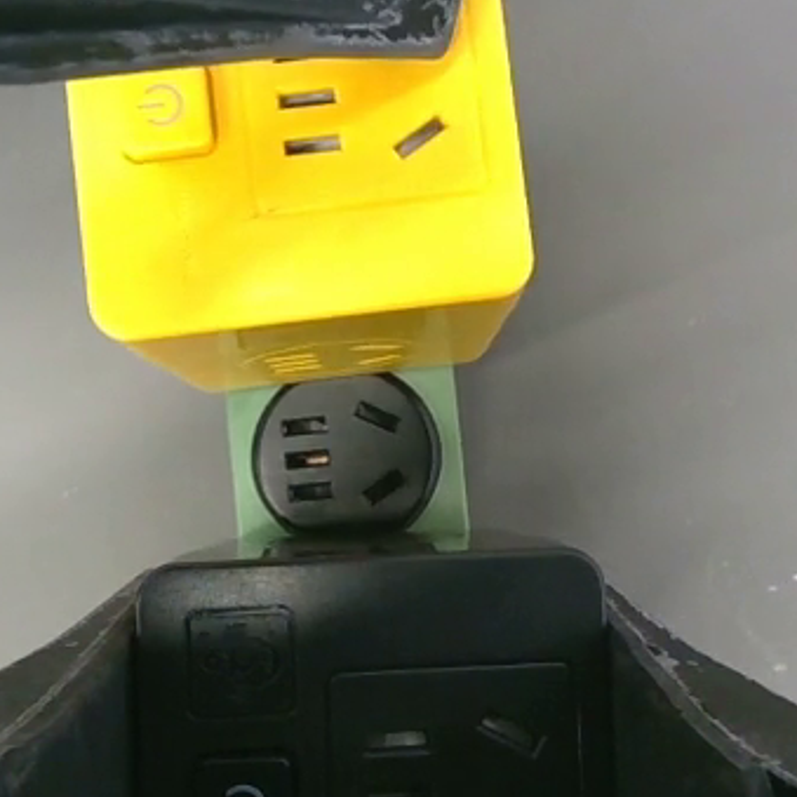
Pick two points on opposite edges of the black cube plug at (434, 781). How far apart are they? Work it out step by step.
True size ≈ 5.8 cm
Edge pixels: (142, 793), (612, 774)
Apparent size = √((612 − 142)² + (793 − 774)²) = 470 px
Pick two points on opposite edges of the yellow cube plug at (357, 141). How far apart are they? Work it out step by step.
True size ≈ 5.8 cm
Edge pixels: (77, 177), (515, 122)
Apparent size = √((515 − 77)² + (177 − 122)²) = 441 px
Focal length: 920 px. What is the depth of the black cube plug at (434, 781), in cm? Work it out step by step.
Distance = focal length × true size ÷ apparent size = 920 × 5.8 ÷ 470 = 11.4 cm
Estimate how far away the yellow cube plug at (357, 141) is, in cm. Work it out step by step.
Distance = focal length × true size ÷ apparent size = 920 × 5.8 ÷ 441 = 12.1 cm
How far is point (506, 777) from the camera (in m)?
0.112
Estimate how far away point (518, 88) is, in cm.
21.0
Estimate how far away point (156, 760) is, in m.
0.112
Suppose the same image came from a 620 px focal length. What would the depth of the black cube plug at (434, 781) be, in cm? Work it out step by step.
Distance = focal length × true size ÷ apparent size = 620 × 5.8 ÷ 470 = 7.7 cm
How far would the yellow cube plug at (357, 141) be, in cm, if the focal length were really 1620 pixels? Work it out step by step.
Distance = focal length × true size ÷ apparent size = 1620 × 5.8 ÷ 441 = 21.3 cm
